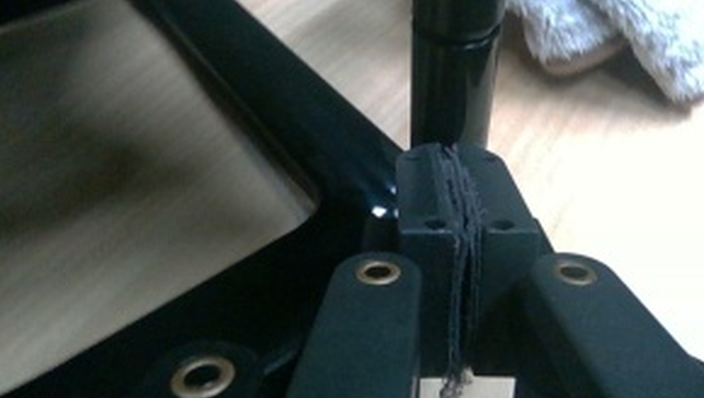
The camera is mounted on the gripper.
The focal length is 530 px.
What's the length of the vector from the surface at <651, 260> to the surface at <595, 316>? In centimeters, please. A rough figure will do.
About 10 cm.

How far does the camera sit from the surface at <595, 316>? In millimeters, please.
About 64 mm.

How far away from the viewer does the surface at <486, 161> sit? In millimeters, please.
About 104 mm.

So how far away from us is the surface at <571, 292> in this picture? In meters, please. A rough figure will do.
About 0.07 m.

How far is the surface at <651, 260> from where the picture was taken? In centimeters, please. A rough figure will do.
About 15 cm.

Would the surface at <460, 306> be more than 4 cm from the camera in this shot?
Yep.

